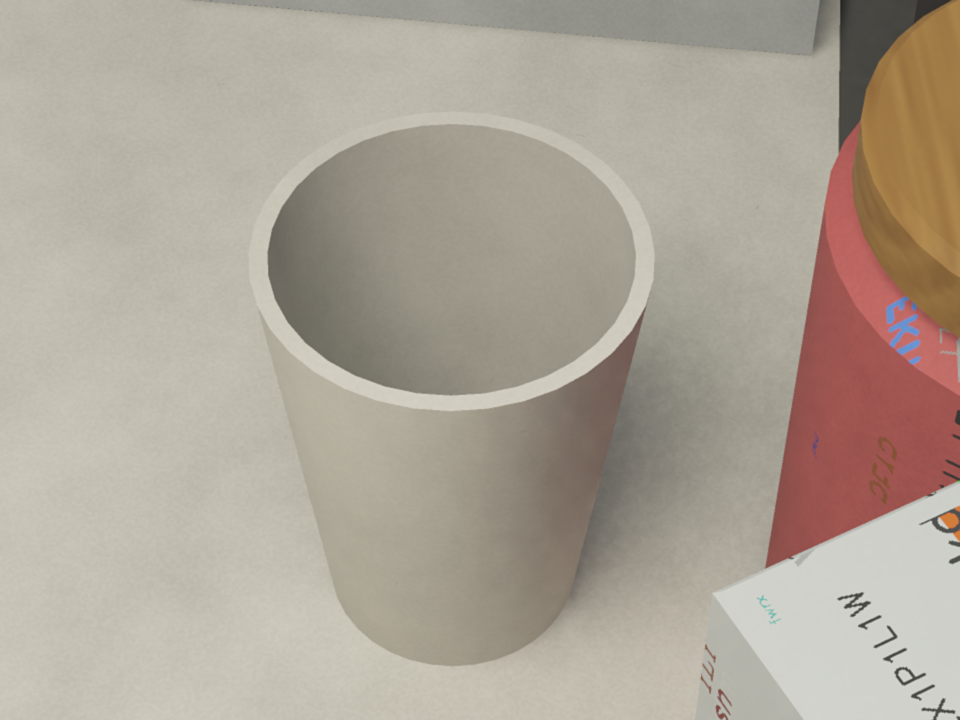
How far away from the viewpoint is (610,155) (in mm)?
530

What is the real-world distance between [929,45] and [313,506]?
138mm

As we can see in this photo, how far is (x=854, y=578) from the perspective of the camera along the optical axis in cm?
28.0

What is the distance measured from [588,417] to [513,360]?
57mm

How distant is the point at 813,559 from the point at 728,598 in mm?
12

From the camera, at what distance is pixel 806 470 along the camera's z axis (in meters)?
0.393

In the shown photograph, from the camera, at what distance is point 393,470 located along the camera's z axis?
390mm

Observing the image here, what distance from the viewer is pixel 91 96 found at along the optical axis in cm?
54.1

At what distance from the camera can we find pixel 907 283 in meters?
0.345

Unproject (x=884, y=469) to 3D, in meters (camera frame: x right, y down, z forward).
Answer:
(0.061, 0.016, 0.367)

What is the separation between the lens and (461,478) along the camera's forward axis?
390 mm

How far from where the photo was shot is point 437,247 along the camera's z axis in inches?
16.98

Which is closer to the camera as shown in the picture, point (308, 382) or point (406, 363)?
point (308, 382)

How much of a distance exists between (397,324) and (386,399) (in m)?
0.068

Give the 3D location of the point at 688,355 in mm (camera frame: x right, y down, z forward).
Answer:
(42, -1, 493)

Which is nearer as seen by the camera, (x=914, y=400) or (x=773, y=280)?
(x=914, y=400)

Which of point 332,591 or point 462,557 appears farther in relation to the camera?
point 332,591
